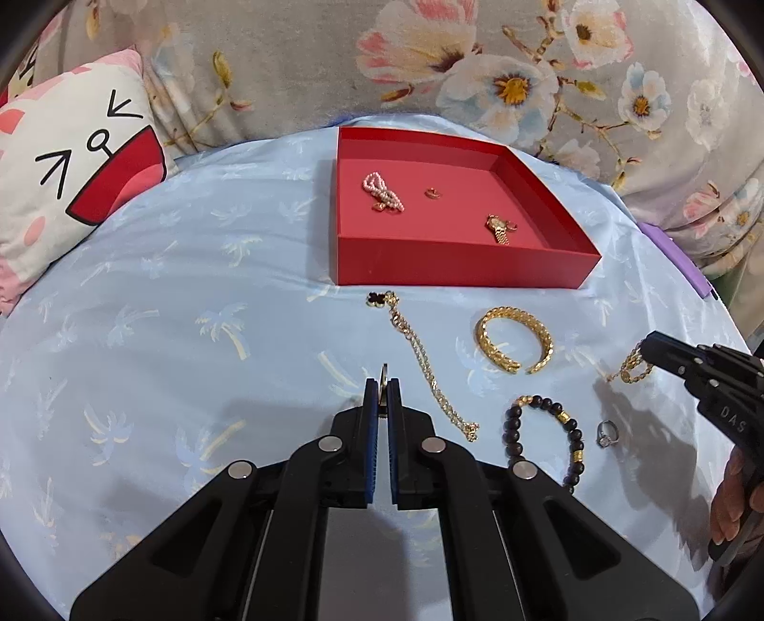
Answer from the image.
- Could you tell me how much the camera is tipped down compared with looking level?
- 46 degrees
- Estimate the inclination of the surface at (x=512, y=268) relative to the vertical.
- 4 degrees
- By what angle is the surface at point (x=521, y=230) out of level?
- 9 degrees
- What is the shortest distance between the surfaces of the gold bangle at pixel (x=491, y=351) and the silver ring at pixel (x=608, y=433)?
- 6 centimetres
